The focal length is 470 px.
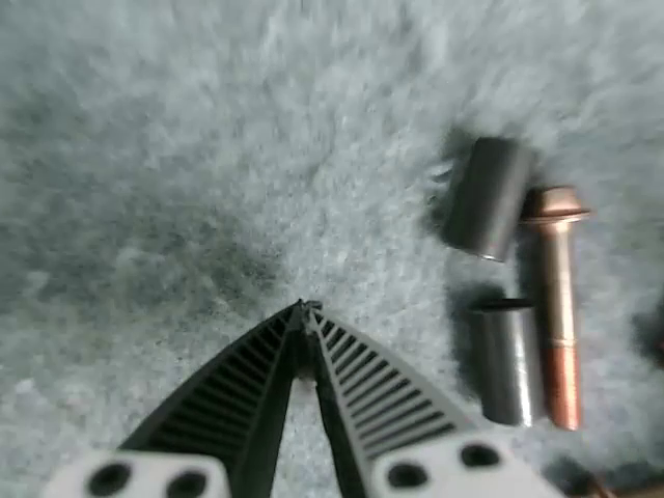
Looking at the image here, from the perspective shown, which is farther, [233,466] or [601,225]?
[601,225]

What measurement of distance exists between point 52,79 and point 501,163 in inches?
5.26

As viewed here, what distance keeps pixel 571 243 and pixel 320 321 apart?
0.075 meters

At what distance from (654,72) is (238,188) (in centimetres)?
13.1

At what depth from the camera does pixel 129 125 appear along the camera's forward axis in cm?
14.0

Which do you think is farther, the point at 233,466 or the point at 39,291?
the point at 39,291

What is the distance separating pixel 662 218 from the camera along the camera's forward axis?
0.142 m

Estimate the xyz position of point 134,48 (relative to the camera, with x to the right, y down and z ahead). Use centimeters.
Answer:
(-5.9, -6.0, 14.0)

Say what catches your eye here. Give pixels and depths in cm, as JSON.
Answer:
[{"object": "copper bolt", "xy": [557, 307], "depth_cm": 13.7}]

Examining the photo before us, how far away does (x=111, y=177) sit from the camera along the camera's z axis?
14.1cm

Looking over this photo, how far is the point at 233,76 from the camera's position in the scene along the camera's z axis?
14.0 cm

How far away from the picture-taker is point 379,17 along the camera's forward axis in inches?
5.54

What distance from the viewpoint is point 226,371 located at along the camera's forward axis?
0.102m

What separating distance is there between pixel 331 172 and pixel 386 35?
0.044 metres

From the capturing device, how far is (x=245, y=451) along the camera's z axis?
3.15 inches

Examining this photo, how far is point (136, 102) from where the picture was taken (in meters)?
0.140

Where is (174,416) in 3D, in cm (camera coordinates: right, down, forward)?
(-2.9, 3.1, 8.8)

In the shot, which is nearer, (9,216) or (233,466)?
(233,466)
